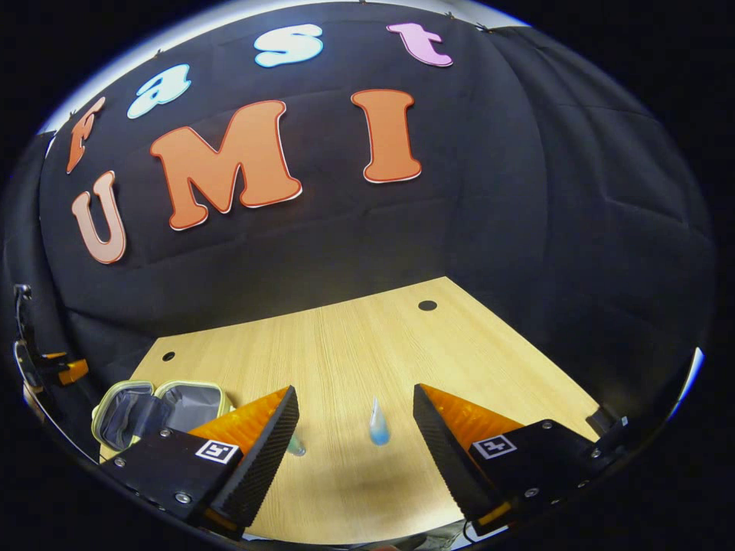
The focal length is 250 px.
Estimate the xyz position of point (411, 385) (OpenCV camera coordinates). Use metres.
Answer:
(0.087, 0.233, 0.417)

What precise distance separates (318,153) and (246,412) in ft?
1.886

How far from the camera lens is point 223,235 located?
53.9 cm

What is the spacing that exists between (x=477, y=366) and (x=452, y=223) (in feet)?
1.490

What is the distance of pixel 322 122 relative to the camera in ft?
1.521

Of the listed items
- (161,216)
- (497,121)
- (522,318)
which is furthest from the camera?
(522,318)

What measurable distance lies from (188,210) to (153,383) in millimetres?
576

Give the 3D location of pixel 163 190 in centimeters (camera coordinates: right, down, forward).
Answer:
(-51.0, -25.5, 42.6)

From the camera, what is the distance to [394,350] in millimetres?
515

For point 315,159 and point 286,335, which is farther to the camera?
point 286,335

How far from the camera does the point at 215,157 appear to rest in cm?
43.5

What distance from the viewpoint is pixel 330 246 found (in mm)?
633

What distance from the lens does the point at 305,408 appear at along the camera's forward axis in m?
0.394

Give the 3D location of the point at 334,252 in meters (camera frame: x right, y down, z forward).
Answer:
(-0.088, -0.068, 0.645)

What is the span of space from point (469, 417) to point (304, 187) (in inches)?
22.81

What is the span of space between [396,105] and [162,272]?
2.688ft

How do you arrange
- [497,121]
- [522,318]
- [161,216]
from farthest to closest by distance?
[522,318]
[497,121]
[161,216]

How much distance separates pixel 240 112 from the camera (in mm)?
396

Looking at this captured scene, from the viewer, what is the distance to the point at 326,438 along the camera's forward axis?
32.7 centimetres

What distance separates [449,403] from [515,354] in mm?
417

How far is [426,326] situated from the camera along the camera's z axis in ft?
1.868

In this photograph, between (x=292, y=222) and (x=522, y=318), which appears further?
(x=522, y=318)

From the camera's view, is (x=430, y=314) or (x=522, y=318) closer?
(x=430, y=314)
